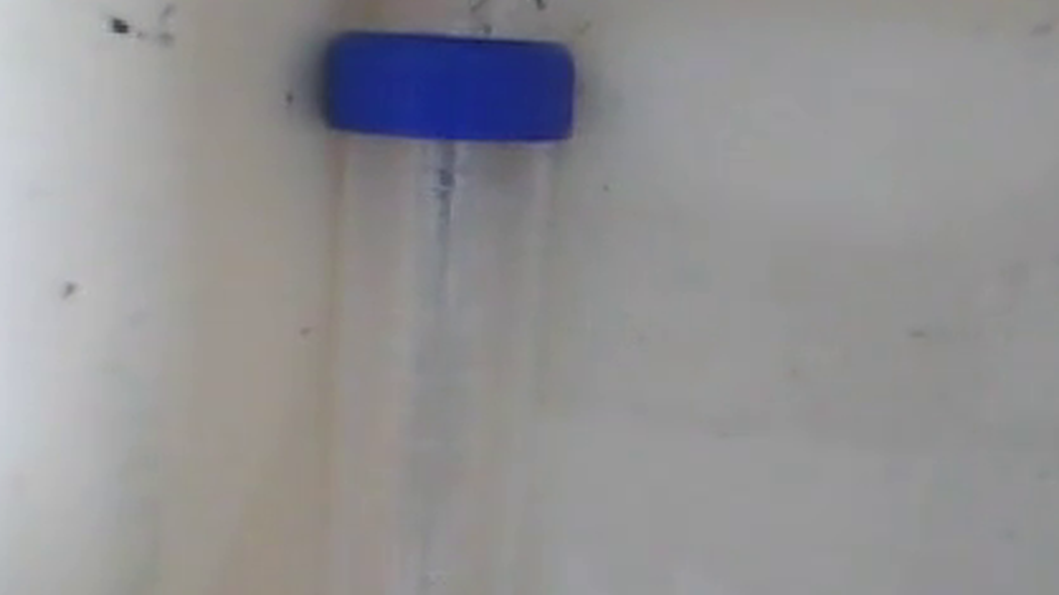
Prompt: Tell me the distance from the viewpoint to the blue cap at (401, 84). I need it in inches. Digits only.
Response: 6.6

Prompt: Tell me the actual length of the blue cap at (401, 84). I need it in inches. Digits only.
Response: 1.4

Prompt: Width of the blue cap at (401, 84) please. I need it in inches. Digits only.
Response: 0.5

